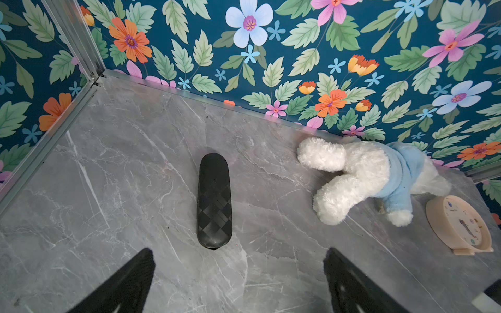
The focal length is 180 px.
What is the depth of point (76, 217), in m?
0.28
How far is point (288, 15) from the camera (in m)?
0.31
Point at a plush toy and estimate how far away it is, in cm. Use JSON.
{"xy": [390, 171], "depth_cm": 34.8}
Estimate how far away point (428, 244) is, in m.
0.42
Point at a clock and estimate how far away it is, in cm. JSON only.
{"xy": [444, 208], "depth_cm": 43.2}
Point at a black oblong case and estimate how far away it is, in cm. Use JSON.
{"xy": [214, 221], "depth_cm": 29.4}
